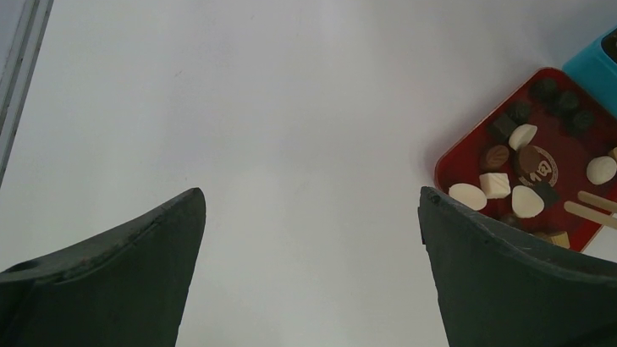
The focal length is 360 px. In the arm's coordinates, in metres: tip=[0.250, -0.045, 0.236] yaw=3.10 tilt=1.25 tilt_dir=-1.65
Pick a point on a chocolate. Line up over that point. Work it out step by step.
Chocolate: pixel (493, 158)
Spot straight below the gripper: (292, 250)
Error right in the picture ~ 0.222 m
Error up in the picture ~ 0.098 m
Picture right, in the arm's axes = (cos(yaw), sin(yaw)) = (cos(3.10), sin(3.10)) = (-0.999, 0.042)
Picture up, in the arm's axes = (-sin(yaw), cos(yaw)) = (-0.042, -0.999)
Move = error right * picture right + error up * picture up = 0.222 * (-0.999, 0.042) + 0.098 * (-0.042, -0.999) = (-0.226, -0.089) m
Goal = tip + move = (0.250, -0.045) + (-0.226, -0.089) = (0.024, -0.134) m
Distance to move = sqrt((-0.226)**2 + (-0.089)**2) = 0.243 m
Lined up before the move (within 0.02 m)? 0.243 >= 0.02, so no
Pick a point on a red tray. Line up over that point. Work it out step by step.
Red tray: pixel (568, 151)
Spot straight below the gripper: (292, 250)
Error right in the picture ~ 0.328 m
Error up in the picture ~ 0.116 m
Picture right, in the arm's axes = (cos(yaw), sin(yaw)) = (cos(3.10), sin(3.10)) = (-0.999, 0.042)
Picture up, in the arm's axes = (-sin(yaw), cos(yaw)) = (-0.042, -0.999)
Move = error right * picture right + error up * picture up = 0.328 * (-0.999, 0.042) + 0.116 * (-0.042, -0.999) = (-0.333, -0.102) m
Goal = tip + move = (0.250, -0.045) + (-0.333, -0.102) = (-0.083, -0.147) m
Distance to move = sqrt((-0.333)**2 + (-0.102)**2) = 0.348 m
Lined up before the move (within 0.02 m)? 0.348 >= 0.02, so no
